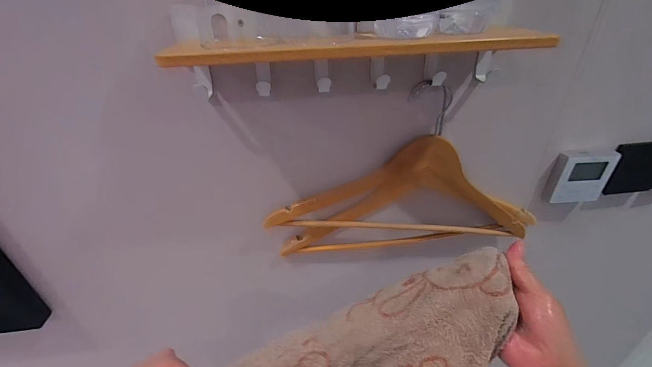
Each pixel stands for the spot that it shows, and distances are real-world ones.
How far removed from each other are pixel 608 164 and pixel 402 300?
16.49 inches

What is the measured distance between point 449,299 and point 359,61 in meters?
0.281

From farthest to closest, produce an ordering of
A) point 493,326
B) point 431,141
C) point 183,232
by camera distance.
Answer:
1. point 183,232
2. point 431,141
3. point 493,326

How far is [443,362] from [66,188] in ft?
1.814

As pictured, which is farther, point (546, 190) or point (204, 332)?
point (204, 332)

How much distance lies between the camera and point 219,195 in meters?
0.708

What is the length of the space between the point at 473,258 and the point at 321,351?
18.0 centimetres

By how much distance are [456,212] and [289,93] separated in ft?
1.137

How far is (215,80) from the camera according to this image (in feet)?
1.156

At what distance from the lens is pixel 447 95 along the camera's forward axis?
0.382 meters

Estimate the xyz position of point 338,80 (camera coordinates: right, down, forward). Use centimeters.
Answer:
(1.5, -12.6, 36.9)

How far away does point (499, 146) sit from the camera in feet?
1.576

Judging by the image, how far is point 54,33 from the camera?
1.380ft

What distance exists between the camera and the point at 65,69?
0.436 metres

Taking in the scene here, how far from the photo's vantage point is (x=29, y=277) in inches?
18.30

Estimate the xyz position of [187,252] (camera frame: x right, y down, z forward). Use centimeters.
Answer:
(-30.6, 15.4, 66.7)

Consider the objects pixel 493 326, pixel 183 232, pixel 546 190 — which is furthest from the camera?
pixel 183 232

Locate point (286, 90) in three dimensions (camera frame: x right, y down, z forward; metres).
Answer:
(-0.048, -0.113, 0.366)

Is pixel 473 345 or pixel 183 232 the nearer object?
pixel 473 345

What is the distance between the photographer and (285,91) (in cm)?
36.7

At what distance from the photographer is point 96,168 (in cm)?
48.1

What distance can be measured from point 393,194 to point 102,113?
0.474 m

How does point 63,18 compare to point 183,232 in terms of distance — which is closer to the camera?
point 63,18
